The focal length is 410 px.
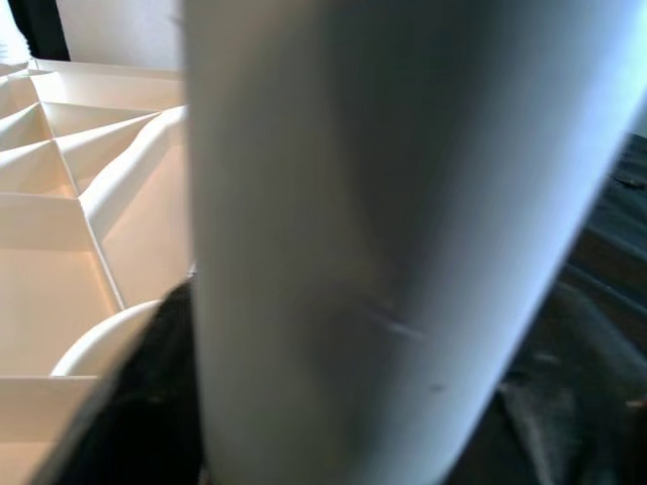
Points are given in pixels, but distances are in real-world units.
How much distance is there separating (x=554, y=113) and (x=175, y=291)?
71mm

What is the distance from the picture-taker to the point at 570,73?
64mm

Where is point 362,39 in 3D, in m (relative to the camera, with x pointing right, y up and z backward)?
(0.005, 0.024, -0.050)

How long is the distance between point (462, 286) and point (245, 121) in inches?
1.59

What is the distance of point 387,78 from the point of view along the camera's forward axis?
0.050 meters

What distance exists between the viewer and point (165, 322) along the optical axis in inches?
2.46

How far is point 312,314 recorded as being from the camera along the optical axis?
59mm

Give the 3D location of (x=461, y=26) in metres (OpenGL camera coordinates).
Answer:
(0.016, 0.025, -0.049)

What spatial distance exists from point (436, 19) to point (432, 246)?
0.028m

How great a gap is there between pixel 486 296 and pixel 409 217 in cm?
2.0

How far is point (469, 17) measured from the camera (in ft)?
0.159

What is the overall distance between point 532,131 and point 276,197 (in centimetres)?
4.0

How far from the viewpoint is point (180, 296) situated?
0.067 meters

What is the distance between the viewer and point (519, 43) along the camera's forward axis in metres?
0.052

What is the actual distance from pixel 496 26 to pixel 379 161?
21mm

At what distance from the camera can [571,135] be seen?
0.087m

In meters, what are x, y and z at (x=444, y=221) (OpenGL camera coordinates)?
(0.016, 0.002, -0.056)

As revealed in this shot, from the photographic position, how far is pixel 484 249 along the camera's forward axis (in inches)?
2.39
